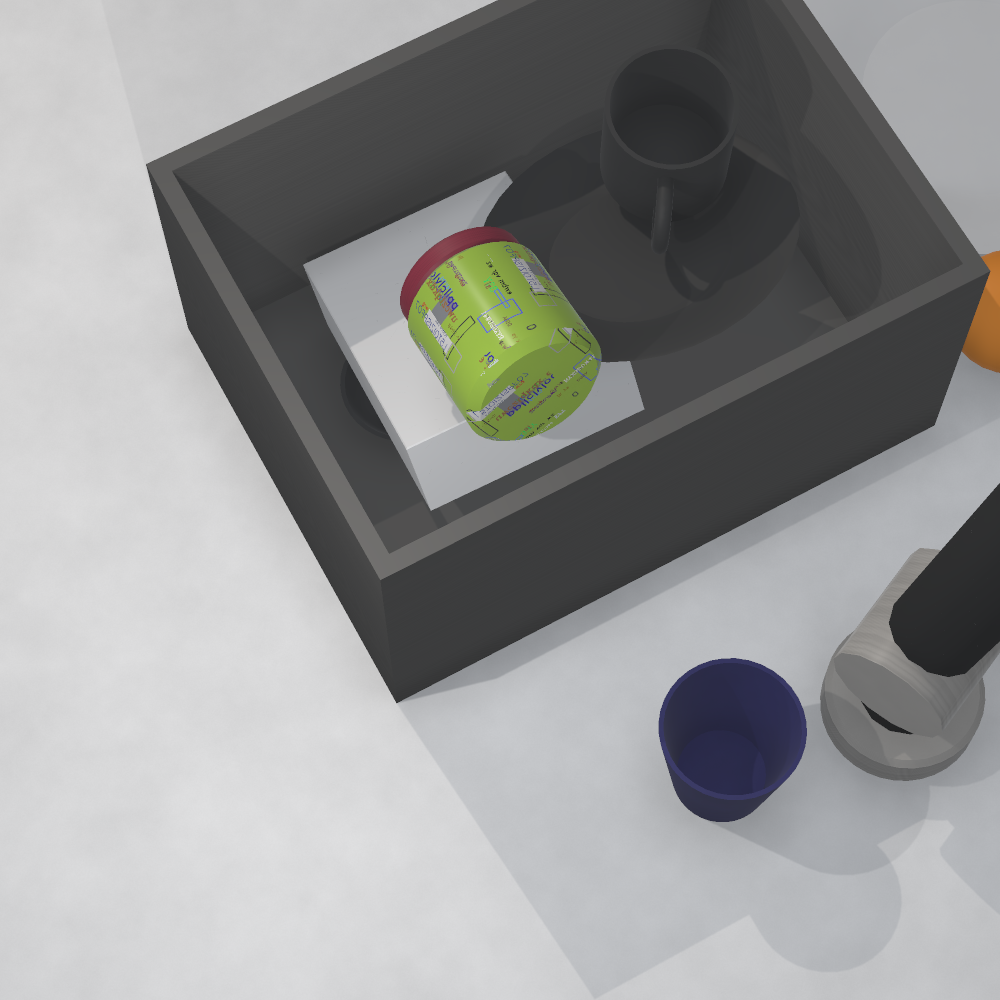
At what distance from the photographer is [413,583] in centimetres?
149.1

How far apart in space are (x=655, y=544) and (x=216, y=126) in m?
0.44

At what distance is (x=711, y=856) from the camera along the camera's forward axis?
1.62m

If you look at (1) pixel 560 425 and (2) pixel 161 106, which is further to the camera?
(2) pixel 161 106

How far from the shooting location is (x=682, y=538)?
1.67m

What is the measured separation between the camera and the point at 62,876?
1622 mm

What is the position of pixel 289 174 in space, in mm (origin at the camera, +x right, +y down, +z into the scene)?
(-130, -202, 1633)

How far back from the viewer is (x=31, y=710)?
1663 mm

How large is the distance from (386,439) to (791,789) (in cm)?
34.9

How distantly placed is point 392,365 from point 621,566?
0.629 ft

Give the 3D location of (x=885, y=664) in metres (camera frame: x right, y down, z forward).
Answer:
(0.220, 0.094, 1.504)

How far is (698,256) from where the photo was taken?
161.8 centimetres

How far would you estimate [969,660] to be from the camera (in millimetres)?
1478

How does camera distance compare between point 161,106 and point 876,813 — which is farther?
point 161,106

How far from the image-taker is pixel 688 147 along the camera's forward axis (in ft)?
5.40

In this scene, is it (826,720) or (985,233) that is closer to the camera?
(826,720)

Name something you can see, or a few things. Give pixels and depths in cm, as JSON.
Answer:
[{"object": "jar", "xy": [499, 334], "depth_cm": 148.8}]

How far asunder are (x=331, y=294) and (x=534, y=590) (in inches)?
9.44
